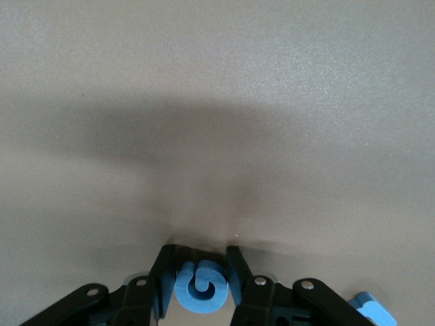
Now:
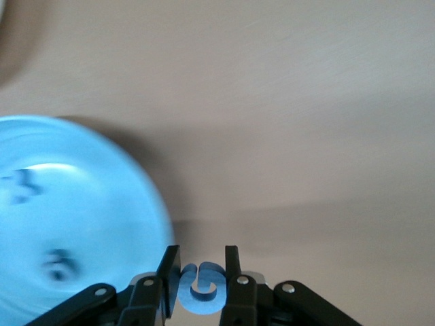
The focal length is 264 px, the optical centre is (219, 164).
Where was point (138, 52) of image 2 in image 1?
out of view
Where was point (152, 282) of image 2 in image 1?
on the gripper
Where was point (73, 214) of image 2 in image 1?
out of view
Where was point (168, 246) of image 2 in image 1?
on the gripper
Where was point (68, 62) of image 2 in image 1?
out of view
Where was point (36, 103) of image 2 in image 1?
out of view
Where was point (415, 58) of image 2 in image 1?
out of view
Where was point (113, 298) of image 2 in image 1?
on the gripper
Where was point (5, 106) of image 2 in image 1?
out of view
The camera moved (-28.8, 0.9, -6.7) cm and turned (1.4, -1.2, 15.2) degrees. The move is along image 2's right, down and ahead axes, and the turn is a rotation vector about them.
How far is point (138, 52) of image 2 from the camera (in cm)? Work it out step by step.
In image 1: out of view, so can't triangulate
Depth ≈ 19.7 cm
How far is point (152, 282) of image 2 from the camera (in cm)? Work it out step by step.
In image 1: it moves with the camera, so can't triangulate
Depth ≈ 11.6 cm
